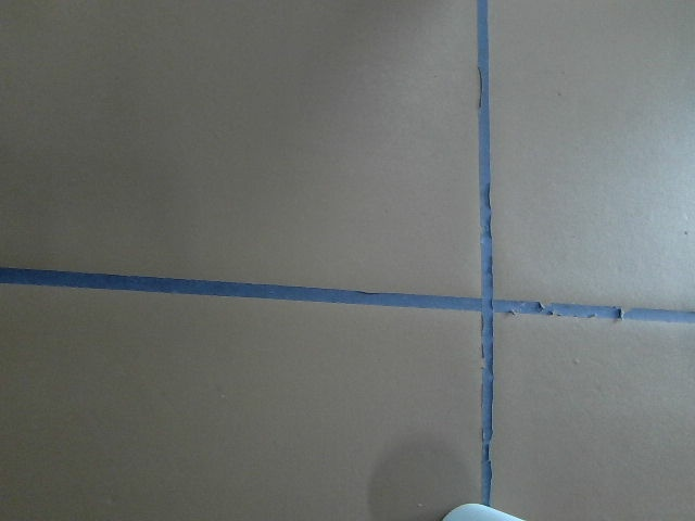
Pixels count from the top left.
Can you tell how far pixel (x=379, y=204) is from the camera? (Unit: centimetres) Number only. 38.3
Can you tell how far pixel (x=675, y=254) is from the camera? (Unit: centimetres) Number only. 45.0
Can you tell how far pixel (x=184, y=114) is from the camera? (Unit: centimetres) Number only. 35.3
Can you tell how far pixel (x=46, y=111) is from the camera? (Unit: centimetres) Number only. 33.1
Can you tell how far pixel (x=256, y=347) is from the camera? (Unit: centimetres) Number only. 34.8
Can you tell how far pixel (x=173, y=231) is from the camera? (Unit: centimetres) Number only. 34.2
